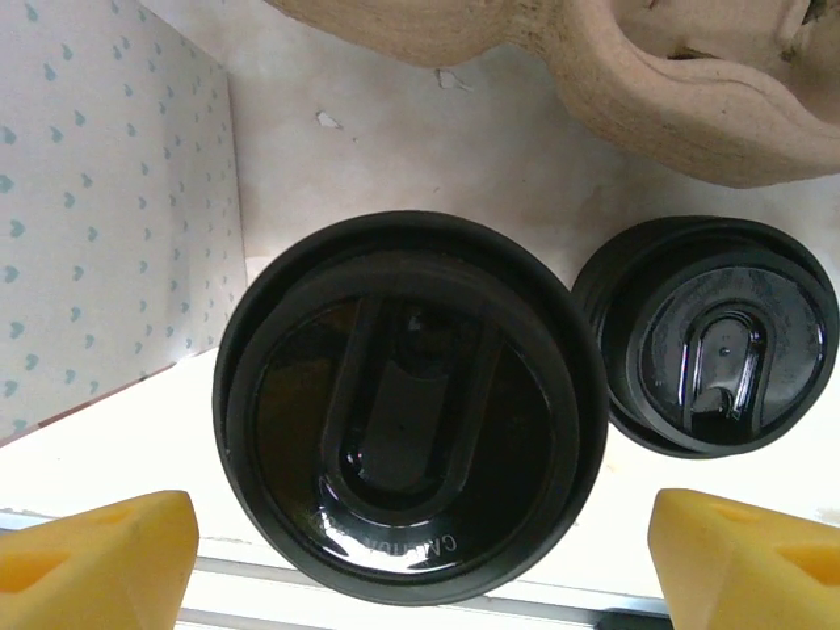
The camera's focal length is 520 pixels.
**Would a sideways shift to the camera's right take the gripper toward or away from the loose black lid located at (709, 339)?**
toward

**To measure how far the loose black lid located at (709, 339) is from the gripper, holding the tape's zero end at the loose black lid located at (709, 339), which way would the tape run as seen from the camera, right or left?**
left

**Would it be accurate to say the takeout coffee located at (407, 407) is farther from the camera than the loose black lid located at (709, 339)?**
no

